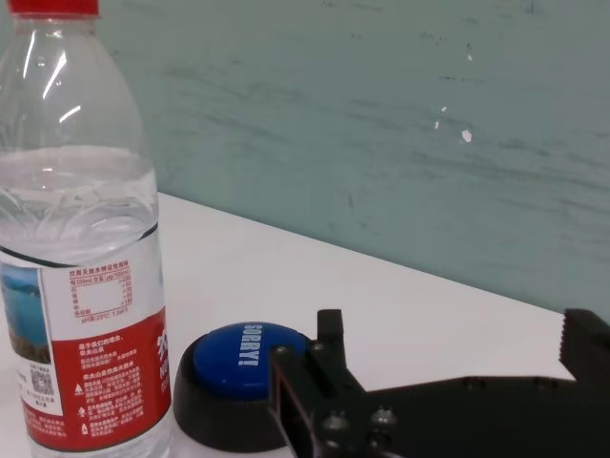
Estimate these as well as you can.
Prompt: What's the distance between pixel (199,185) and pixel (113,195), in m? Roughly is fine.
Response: Roughly 0.45 metres

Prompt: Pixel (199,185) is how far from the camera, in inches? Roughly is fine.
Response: Roughly 26 inches

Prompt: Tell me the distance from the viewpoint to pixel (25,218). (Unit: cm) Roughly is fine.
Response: Roughly 21 centimetres

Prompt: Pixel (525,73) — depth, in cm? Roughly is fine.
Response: Roughly 42 centimetres

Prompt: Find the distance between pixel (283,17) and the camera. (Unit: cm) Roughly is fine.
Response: Roughly 53 centimetres

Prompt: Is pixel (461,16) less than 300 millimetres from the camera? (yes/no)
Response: No

